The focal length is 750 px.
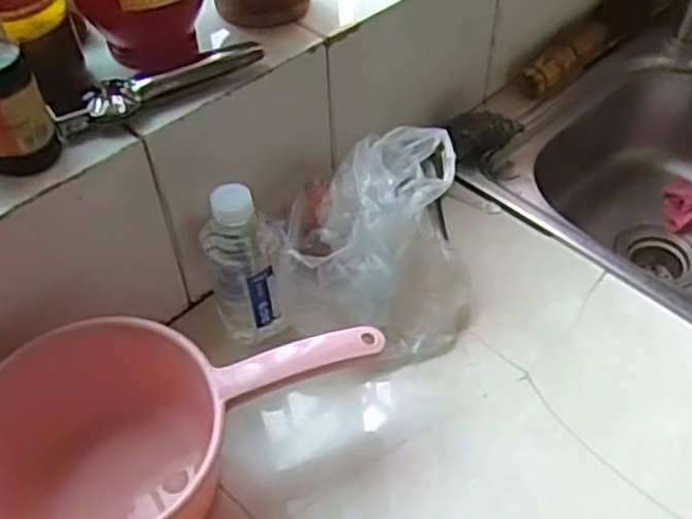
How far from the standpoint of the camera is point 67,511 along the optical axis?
547mm

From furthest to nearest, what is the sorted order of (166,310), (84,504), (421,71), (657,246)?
(657,246) > (421,71) > (166,310) > (84,504)

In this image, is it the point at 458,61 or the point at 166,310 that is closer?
the point at 166,310

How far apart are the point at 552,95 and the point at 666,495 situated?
0.445m

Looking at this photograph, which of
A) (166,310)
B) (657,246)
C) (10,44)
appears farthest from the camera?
(657,246)

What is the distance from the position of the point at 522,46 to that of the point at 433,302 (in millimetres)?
344

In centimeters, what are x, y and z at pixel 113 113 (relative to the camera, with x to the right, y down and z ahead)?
(-15.7, -9.9, 51.9)

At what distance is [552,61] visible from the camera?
0.820 meters

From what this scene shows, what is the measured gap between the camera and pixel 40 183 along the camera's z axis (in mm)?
498

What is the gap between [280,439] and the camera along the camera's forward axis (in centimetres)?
57.5

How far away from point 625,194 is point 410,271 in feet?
1.388

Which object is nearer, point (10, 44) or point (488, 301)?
point (10, 44)

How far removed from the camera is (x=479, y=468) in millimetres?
565

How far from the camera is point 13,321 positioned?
22.36 inches

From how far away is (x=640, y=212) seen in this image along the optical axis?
952 mm

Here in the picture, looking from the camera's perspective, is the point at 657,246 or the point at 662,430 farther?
the point at 657,246

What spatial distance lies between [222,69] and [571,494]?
1.340 ft

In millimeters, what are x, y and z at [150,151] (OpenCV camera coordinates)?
(-137, -76, 537)

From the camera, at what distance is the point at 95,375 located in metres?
0.570

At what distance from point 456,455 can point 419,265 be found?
181 mm

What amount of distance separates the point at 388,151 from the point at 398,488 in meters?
0.262

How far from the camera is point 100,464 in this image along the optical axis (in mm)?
569

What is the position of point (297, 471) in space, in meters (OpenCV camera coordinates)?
(-0.036, 0.158, 0.563)
